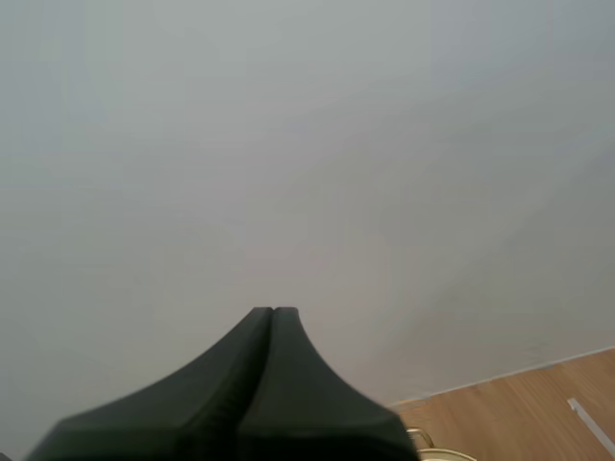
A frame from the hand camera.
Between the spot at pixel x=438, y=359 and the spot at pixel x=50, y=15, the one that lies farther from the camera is the spot at pixel x=438, y=359.
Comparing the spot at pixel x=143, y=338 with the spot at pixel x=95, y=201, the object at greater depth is the spot at pixel x=143, y=338.
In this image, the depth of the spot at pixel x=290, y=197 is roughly 0.38 metres.
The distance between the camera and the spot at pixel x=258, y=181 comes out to 0.36 metres.
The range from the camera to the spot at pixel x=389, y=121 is 0.35 metres.
